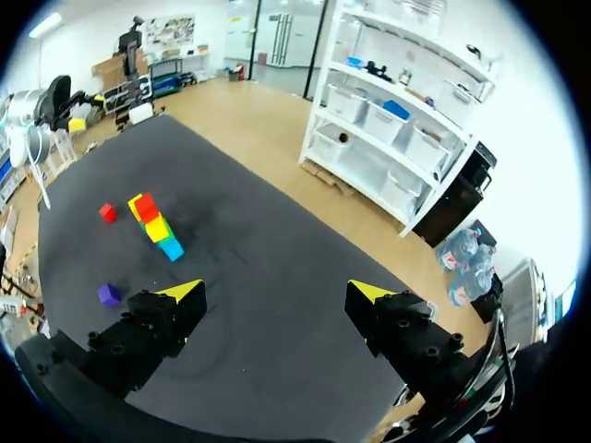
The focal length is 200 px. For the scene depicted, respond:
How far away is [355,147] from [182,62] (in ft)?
11.31

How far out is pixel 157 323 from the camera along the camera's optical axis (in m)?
0.06

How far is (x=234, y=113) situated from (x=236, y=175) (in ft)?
7.16

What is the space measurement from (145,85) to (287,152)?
243.4 centimetres

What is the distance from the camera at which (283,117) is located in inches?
89.51

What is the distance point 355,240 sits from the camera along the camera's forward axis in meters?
1.25

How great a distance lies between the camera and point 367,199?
5.041ft

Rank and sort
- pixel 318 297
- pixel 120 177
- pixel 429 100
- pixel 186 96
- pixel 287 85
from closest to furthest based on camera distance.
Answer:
pixel 318 297, pixel 120 177, pixel 429 100, pixel 186 96, pixel 287 85

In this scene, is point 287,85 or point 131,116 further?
point 287,85

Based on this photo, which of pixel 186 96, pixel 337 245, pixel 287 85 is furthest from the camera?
pixel 287 85

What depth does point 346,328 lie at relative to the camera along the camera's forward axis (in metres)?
0.28

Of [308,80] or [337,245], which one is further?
[308,80]

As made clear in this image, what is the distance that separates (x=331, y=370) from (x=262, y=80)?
4047mm

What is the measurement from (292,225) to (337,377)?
0.30 meters

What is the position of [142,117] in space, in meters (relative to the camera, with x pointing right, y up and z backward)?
(-1.697, 1.181, -1.683)

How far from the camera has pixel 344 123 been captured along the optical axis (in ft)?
3.97

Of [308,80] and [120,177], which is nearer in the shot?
[120,177]

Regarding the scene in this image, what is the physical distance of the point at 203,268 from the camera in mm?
313

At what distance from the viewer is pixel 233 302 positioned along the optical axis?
11.23 inches

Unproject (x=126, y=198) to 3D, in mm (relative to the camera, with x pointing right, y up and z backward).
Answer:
(-396, 41, -374)

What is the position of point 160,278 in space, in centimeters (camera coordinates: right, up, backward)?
(-21.8, -11.2, -28.4)

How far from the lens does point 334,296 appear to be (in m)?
0.31

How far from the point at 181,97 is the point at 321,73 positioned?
2.60 m
